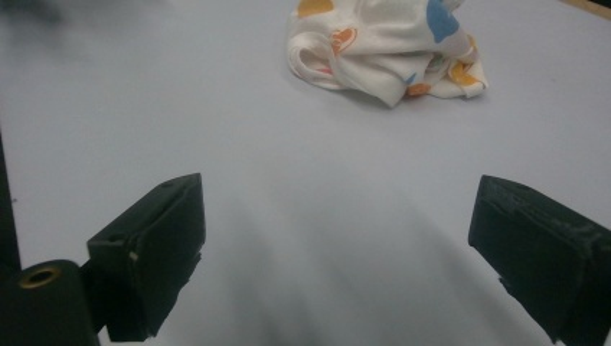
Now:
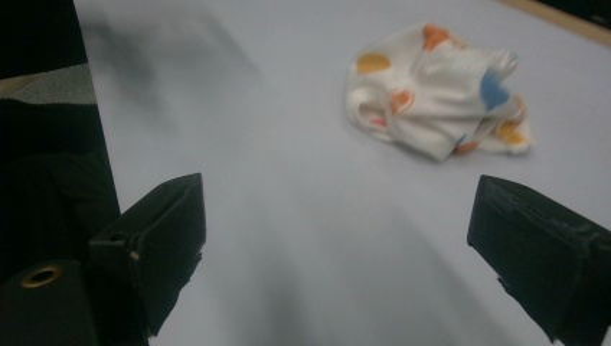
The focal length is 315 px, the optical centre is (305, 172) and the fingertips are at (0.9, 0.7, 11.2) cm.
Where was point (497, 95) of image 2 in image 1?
[446, 24]
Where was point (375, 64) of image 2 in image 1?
[317, 6]
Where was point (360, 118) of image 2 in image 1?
[303, 67]
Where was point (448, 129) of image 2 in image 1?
[397, 67]
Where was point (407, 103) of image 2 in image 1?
[349, 39]
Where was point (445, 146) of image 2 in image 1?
[396, 89]
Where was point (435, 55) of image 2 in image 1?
out of view
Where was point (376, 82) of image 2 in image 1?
[319, 25]
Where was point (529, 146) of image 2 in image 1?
[483, 87]
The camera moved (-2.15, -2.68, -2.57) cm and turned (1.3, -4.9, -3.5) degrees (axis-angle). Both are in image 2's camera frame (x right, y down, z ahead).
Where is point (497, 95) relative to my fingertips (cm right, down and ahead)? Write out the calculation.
In image 1: (446, 24)
Lens distortion: small
Corrected for the turn = (446, 24) rotated by (-1.3, 4.9, 3.5) degrees = (487, 36)
Shift in y = 36 - 95 = -59 px
Pixels from centre = 36 - 172 = -136 px
Depth = (focal length * move down - pixels from centre * move ahead) / shift = (315 * (-2.68) - (-136) * (-2.57)) / (-59) = (-844.2 - 349.52) / (-59) = -1193.72 / (-59) = 20.2 cm
Right of the camera ~ 12.5 cm
Down from the camera ~ -5.0 cm
Offset = (right, down, depth) - fingertips = (12.5, -5.0, 20.2) - (0.9, 0.7, 11.2) = (11.6, -5.7, 9.0) cm
Would the fingertips close on that exact spot? no
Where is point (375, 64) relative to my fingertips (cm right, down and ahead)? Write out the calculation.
In image 1: (317, 6)
Lens distortion: small
Corrected for the turn = (317, 6) rotated by (-1.3, 4.9, 3.5) degrees = (354, 16)
Shift in y = 16 - 64 = -48 px
Pixels from centre = 16 - 172 = -156 px
Depth = (focal length * move down - pixels from centre * move ahead) / shift = (315 * (-2.68) - (-156) * (-2.57)) / (-48) = (-844.2 - 400.92) / (-48) = -1245.12 / (-48) = 25.9 cm
Right of the camera = (x - centre x) * depth / focal length = (375 - 305) * 25.9 / 315 = 5.8 cm
Down from the camera = (y - centre y) * depth / focal length = (64 - 172) * 25.9 / 315 = -8.9 cm
Offset = (right, down, depth) - fingertips = (5.8, -8.9, 25.9) - (0.9, 0.7, 11.2) = (4.9, -9.6, 14.7) cm
Would the fingertips close on that exact spot? no
